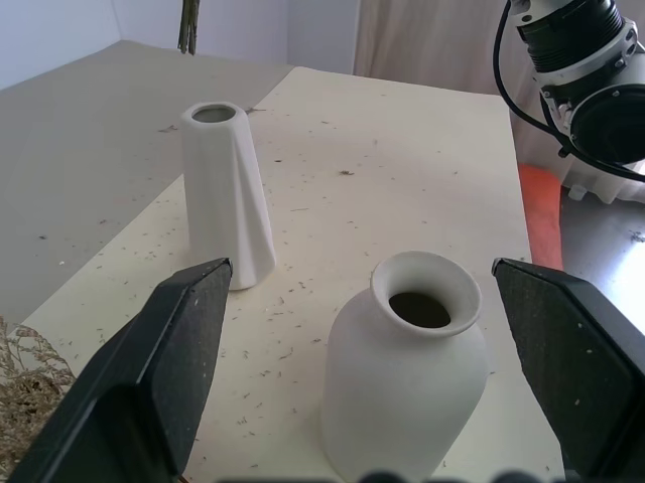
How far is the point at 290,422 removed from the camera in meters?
0.24

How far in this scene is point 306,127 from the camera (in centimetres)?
55.1

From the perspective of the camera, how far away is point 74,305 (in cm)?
30.4

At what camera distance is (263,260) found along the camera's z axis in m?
0.32

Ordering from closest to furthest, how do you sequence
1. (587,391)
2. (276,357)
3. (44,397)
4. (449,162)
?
(587,391) → (44,397) → (276,357) → (449,162)

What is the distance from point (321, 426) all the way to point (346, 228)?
207mm

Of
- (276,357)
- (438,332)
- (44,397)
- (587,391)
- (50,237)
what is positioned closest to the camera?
(587,391)

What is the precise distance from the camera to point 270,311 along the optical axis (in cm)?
31.1

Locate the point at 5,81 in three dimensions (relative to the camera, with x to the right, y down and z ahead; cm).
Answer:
(-49.4, -25.5, 60.8)

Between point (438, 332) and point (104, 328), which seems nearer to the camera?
point (438, 332)

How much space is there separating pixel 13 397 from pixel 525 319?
0.22 metres

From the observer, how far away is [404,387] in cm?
15.9

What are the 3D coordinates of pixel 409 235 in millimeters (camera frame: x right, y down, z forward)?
(85, -8, 390)

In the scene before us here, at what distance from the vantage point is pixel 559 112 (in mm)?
322

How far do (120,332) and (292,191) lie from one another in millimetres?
373

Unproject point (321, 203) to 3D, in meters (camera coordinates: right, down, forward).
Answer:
(-0.001, -0.042, 0.420)

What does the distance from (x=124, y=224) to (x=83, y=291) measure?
85 mm

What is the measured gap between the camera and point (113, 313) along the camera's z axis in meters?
0.30

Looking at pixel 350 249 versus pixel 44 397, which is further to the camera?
pixel 350 249

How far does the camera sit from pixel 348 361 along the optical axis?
0.561 ft

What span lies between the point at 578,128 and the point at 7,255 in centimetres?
48.5

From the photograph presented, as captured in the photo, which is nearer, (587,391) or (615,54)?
(587,391)

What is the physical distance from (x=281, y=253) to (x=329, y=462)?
0.18 metres
